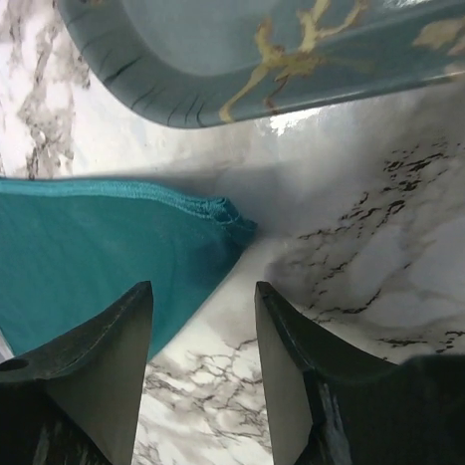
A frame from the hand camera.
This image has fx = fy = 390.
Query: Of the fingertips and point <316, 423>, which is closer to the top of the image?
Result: The fingertips.
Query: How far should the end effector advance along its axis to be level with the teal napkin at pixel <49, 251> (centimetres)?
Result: 8.8
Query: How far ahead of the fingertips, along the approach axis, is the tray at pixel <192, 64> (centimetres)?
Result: 3.6
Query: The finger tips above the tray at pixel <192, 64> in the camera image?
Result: No.
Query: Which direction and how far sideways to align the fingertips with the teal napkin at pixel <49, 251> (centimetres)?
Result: left: 11.1
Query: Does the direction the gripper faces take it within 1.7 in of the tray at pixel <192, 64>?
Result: No.
